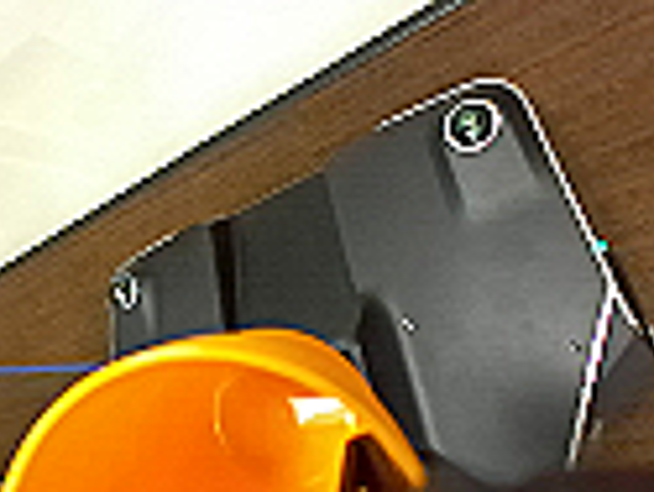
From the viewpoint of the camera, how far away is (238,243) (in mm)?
689

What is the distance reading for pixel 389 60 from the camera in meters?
0.736

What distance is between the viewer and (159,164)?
1.033 meters

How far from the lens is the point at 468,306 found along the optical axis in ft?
1.476

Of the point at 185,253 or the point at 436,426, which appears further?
the point at 185,253

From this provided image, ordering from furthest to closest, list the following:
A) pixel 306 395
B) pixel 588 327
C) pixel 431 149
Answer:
pixel 431 149
pixel 588 327
pixel 306 395

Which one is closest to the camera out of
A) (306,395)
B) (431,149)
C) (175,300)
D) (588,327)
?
(306,395)

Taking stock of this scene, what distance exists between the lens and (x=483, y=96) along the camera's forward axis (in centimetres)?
48.6

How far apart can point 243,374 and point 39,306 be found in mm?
1132

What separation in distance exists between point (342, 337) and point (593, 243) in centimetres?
26.7

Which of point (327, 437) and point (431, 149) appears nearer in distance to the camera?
point (327, 437)

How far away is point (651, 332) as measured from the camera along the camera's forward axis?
44.3 centimetres

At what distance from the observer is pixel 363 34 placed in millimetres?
843

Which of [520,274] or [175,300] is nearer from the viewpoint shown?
[520,274]

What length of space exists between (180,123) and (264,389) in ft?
2.870

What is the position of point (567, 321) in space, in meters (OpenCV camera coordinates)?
(0.203, 0.064, 0.406)

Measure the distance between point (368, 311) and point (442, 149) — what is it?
0.611 ft

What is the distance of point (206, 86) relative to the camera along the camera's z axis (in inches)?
34.51

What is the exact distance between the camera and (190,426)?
0.163 metres

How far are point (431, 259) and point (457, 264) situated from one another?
0.027 metres

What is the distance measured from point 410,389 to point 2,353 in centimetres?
112.5

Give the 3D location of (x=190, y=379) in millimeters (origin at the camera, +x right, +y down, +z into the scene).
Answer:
(-45, 44, 154)

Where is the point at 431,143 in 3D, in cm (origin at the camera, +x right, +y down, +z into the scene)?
(11.1, -10.9, 50.6)
